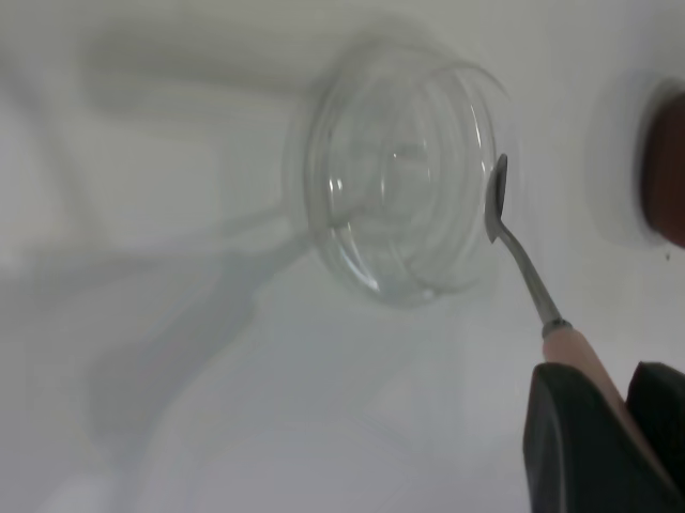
Need to know how much deeper the spoon at <524, 268> is than the lid at <396, 182>.
Answer:
6.7 centimeters.
Need to know how much deeper pixel <362, 410> is than pixel <43, 213>.
Answer:
8.6 centimeters.
Need to know how much deeper pixel <446, 232> is than pixel <279, 368>.
Answer:
4.5 centimeters.
Need to know how much deeper pixel <197, 152> is than pixel <20, 238>.
Answer:
2.7 centimeters.
the depth at pixel <609, 275>?
Answer:
36.0 centimeters.
